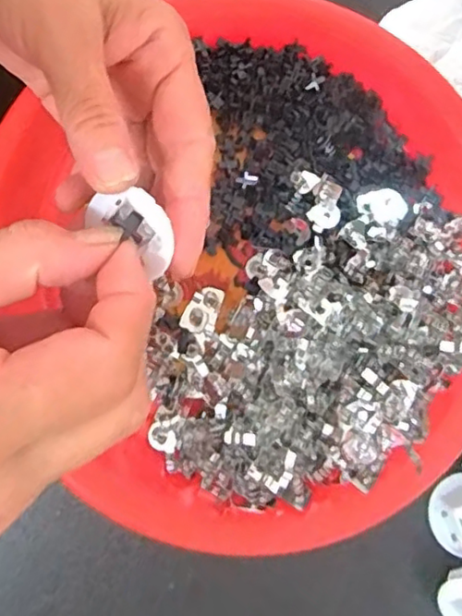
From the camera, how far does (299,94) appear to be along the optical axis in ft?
0.863

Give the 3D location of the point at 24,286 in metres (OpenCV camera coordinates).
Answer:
(-0.060, -0.007, 0.169)

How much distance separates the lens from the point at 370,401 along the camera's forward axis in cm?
27.2

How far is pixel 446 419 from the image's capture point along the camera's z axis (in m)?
0.273

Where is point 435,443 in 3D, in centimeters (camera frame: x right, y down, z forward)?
(8.1, 4.8, 27.3)

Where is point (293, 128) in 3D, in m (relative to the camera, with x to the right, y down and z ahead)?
(0.029, -0.085, 0.267)

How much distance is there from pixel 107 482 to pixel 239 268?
104 millimetres

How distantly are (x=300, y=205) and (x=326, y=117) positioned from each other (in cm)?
4.4

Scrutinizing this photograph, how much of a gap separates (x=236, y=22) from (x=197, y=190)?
112mm

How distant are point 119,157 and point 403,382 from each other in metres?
0.159

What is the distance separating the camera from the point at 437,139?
0.271 meters

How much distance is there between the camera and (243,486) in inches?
10.65

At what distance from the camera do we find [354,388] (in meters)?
0.273

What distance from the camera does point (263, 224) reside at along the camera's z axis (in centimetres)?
27.1

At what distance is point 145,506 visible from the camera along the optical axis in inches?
10.54

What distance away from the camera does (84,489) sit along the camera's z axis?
0.262 m

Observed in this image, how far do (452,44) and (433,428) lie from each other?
0.561ft

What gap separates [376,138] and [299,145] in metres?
0.037
